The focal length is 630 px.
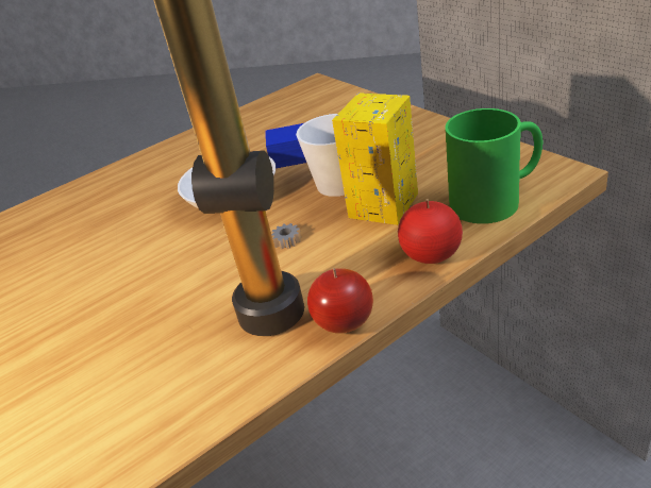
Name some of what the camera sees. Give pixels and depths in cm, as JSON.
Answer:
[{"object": "mug", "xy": [487, 163], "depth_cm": 66.7}, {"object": "gear", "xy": [286, 236], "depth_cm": 73.4}, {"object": "box", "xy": [377, 156], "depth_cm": 69.2}]

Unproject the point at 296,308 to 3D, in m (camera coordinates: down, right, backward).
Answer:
(0.064, -0.029, -0.618)

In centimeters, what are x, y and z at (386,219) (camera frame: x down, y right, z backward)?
(-2.9, 7.2, -74.0)

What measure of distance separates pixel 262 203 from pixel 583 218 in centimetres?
84.6

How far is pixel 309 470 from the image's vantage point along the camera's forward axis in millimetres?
1488

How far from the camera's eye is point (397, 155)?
702 mm

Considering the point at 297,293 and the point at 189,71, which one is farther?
the point at 297,293

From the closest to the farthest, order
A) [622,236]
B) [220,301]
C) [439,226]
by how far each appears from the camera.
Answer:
[439,226]
[220,301]
[622,236]

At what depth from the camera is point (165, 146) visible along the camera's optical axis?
3.346 ft

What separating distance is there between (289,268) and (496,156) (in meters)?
0.255

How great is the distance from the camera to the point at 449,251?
643 millimetres

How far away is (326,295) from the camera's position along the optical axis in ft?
1.892

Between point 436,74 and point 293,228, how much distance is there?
28.37 inches

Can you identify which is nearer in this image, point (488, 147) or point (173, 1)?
point (173, 1)

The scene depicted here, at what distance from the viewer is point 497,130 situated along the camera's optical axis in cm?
72.0

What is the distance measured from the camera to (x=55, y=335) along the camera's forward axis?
26.64 inches

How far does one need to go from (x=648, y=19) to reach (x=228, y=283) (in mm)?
719

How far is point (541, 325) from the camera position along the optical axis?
143.4cm
